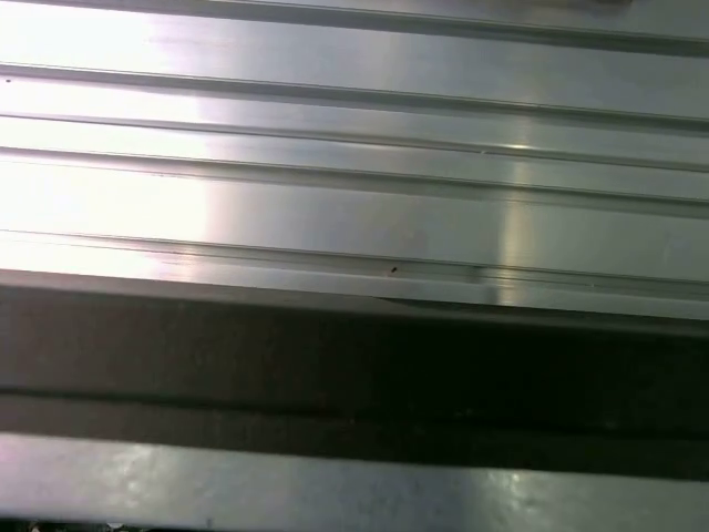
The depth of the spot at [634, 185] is 8.3 in.
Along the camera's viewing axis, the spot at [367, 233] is 8.5 in out.
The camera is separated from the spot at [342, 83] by 8.1 in.
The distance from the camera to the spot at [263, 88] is 8.1 in.
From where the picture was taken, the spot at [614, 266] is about 8.5 in away.
